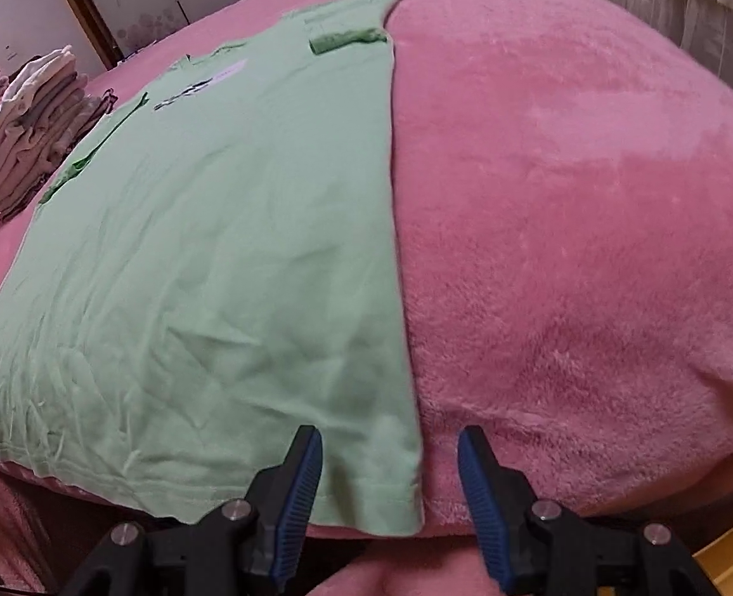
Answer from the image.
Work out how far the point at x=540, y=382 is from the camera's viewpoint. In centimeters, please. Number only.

11.2

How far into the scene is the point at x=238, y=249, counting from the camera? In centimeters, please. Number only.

16.4

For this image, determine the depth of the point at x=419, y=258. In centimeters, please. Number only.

13.2

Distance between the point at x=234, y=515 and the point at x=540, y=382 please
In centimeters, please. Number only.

9.6

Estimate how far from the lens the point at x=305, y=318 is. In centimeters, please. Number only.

13.8

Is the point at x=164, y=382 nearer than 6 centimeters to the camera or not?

no

